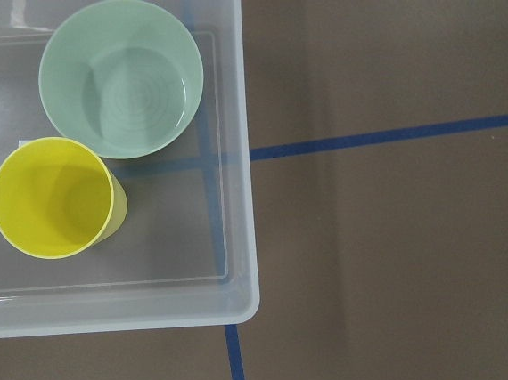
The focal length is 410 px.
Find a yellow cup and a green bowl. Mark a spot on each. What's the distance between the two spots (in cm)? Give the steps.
Yellow cup: pixel (59, 202), depth ≈ 32.7 cm
Green bowl: pixel (120, 73), depth ≈ 34.4 cm
Offset in the image plane ≈ 11.7 cm
Depth offset = 34.4 - 32.7 = 1.7 cm
Total distance = √(offset in the image plane² + depth offset²) = √(11.7² + 1.7²) = 11.8 cm
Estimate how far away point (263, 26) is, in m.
0.35
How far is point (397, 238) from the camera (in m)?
0.34
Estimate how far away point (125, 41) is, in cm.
34.2
